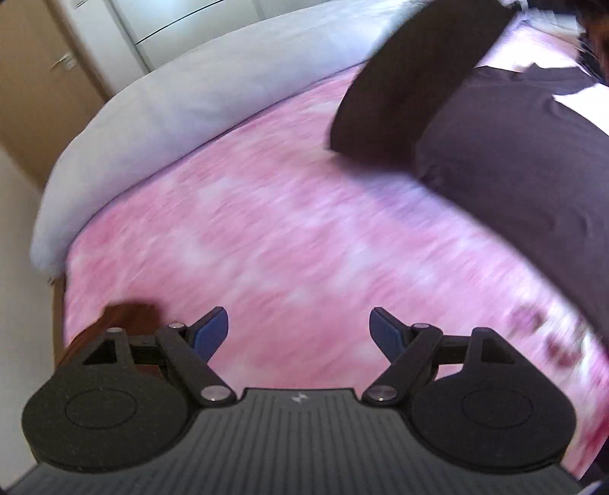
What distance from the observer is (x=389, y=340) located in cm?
11.0

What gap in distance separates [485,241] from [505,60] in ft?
2.468

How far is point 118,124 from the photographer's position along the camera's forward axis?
1.601 feet

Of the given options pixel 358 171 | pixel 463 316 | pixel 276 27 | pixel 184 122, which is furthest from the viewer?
pixel 276 27

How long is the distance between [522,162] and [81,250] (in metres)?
0.832

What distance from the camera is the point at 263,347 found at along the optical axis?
289mm

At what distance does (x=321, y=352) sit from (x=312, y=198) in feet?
0.710

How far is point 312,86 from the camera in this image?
600mm

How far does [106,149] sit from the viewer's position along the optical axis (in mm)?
473

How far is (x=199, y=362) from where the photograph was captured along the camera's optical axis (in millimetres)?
74

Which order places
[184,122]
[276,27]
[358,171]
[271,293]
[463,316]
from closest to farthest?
1. [463,316]
2. [271,293]
3. [358,171]
4. [184,122]
5. [276,27]

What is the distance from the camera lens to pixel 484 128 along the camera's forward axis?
400mm

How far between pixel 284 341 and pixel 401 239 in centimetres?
17.6

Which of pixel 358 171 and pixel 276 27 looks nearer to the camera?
pixel 358 171

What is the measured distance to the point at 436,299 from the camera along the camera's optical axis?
26.7 centimetres

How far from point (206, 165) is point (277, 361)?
0.396 metres

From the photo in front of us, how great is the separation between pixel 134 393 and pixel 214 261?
1.069 feet

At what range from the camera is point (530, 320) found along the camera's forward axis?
0.766ft

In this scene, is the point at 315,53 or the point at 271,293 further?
the point at 315,53

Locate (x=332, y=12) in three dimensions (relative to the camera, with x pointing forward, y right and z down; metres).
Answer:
(0.679, 0.087, -0.760)

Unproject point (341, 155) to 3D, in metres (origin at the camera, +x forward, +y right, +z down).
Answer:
(0.436, 0.058, -0.149)

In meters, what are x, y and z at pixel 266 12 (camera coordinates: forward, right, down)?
(1.449, -0.268, -1.630)

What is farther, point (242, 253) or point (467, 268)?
point (242, 253)
